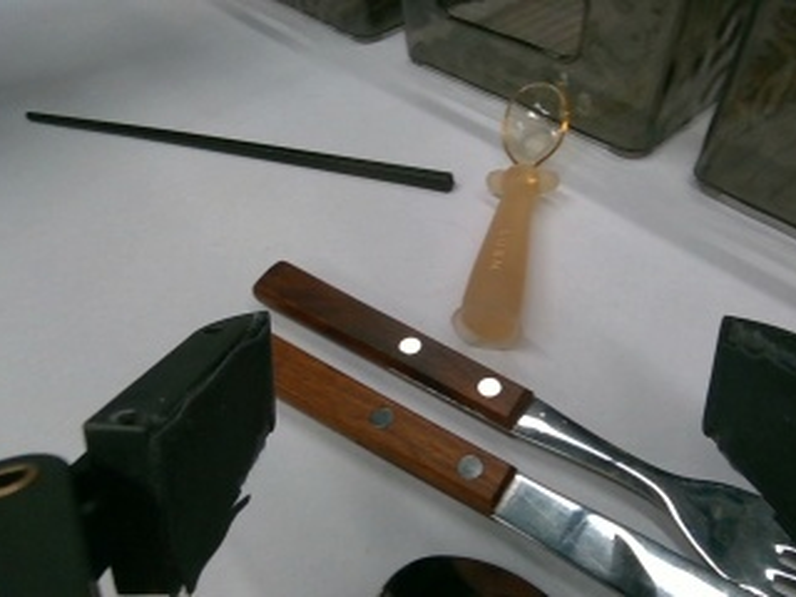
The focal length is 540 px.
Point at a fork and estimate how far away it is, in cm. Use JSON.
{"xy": [722, 516], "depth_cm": 12.5}
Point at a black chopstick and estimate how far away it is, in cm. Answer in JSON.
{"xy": [404, 175], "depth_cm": 22.1}
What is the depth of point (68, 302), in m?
0.20
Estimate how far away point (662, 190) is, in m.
0.21
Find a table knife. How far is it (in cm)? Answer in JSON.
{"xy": [608, 550], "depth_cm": 12.1}
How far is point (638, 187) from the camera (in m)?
0.21
